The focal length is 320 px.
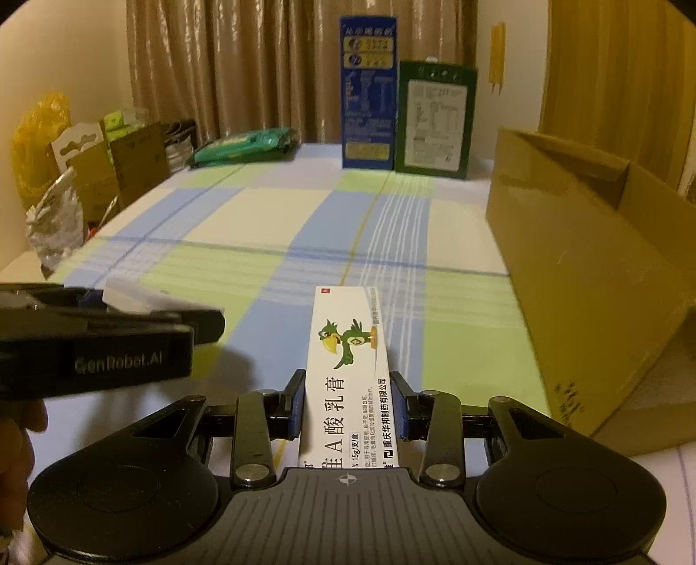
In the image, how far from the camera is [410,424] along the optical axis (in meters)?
0.094

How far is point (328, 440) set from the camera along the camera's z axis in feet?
0.359

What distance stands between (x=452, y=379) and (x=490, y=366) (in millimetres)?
32

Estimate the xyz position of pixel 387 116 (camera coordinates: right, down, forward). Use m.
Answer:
(0.065, -0.292, 0.456)

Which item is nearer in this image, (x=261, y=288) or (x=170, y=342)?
(x=170, y=342)

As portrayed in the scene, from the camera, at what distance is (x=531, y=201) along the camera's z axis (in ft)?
0.747

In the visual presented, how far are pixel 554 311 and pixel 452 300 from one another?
0.094 m

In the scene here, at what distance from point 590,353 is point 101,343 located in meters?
0.214

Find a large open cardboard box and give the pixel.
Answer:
[579, 261]

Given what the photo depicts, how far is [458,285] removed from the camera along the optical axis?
0.925 feet

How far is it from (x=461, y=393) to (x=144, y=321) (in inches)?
7.16

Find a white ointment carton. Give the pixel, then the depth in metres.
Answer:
(348, 361), 0.134 metres

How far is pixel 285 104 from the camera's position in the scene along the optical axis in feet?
4.106

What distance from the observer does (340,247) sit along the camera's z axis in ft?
1.087

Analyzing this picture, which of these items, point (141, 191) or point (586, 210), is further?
point (141, 191)

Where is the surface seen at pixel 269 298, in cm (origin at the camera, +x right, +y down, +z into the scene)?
(-6.5, -0.2, 27.1)

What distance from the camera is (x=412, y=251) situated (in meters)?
0.325

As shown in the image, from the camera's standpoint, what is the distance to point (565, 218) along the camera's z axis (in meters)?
0.170

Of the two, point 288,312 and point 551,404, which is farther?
point 288,312
